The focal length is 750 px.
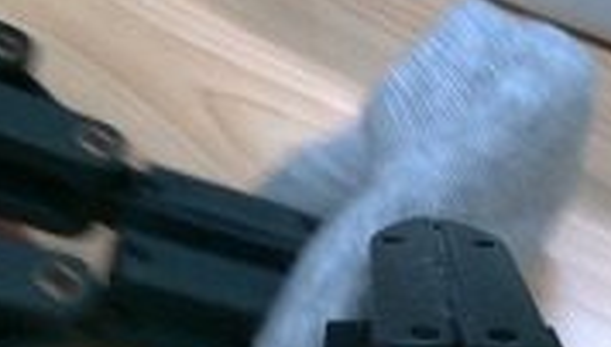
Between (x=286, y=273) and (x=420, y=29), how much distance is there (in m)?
0.116

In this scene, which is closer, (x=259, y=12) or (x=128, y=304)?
(x=128, y=304)

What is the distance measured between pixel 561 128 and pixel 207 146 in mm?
106

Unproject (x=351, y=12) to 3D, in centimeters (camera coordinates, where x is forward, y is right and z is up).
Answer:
(21.1, 1.3, 4.4)

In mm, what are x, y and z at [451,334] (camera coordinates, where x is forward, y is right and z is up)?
(73, 15, -16)

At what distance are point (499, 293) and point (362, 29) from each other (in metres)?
0.138

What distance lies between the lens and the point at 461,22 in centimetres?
9.6

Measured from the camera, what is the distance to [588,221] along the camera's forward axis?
15.3 cm

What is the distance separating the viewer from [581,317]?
5.46 inches

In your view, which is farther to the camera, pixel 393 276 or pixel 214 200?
pixel 214 200

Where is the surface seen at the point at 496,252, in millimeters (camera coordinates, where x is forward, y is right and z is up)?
(86, 22, -9)

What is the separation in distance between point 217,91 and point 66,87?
0.044 meters

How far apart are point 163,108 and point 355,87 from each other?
5.0cm

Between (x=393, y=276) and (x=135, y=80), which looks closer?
(x=393, y=276)

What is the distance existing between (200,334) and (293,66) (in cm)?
11.4

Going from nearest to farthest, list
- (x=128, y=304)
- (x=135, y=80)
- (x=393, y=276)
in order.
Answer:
(x=393, y=276) → (x=128, y=304) → (x=135, y=80)

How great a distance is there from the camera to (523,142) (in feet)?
0.310

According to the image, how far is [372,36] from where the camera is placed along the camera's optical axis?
20.3 centimetres

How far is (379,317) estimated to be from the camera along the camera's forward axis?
2.97 inches

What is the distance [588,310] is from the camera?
0.458ft

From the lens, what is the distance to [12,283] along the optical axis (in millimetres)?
98

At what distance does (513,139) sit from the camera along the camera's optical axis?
0.307 ft

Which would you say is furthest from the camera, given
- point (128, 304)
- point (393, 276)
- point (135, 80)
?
point (135, 80)
